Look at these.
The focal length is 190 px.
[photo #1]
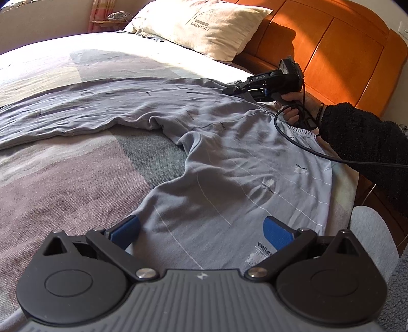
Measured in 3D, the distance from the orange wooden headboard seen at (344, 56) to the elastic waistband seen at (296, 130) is 21.6 inches.
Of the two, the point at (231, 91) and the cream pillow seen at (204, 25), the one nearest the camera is the point at (231, 91).
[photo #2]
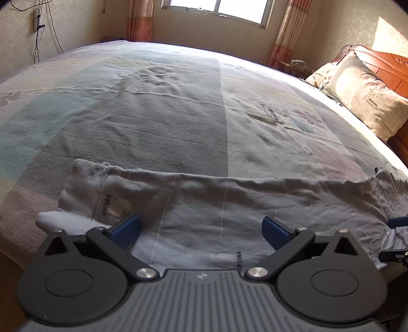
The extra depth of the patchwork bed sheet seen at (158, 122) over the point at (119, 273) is 8.0 inches.
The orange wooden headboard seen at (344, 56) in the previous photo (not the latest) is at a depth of 19.5 inches.
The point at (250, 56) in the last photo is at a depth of 84.0 inches.
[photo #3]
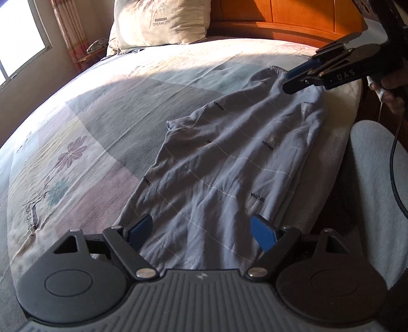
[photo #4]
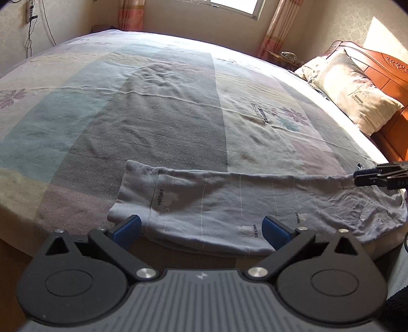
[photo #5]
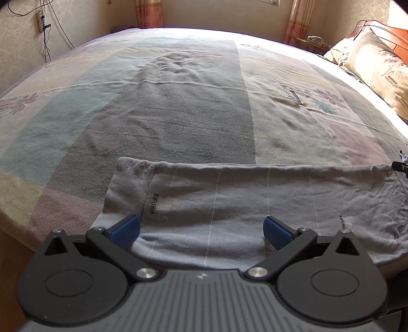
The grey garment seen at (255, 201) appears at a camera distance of 6.8 inches.
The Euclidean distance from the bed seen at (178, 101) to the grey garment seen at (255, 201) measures 7.8 inches.
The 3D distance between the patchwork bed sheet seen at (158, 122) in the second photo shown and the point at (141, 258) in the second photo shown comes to 7.6 inches.
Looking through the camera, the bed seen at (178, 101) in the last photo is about 11.2 inches away.
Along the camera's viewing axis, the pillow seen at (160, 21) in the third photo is 26.2 inches out.
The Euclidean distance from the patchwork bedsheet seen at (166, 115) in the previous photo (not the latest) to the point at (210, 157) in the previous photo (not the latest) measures 4.9 inches.
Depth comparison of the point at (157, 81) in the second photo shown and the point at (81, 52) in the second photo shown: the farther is the point at (81, 52) in the second photo shown.
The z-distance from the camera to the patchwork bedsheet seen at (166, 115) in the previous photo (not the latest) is 13.1 inches.
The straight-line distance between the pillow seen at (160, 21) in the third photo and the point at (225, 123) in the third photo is 29.8 inches.
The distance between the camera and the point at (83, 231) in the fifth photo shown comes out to 5.6 inches.
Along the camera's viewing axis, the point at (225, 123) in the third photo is 11.7 inches out.
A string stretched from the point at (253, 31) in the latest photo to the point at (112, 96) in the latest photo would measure 95.7 inches.
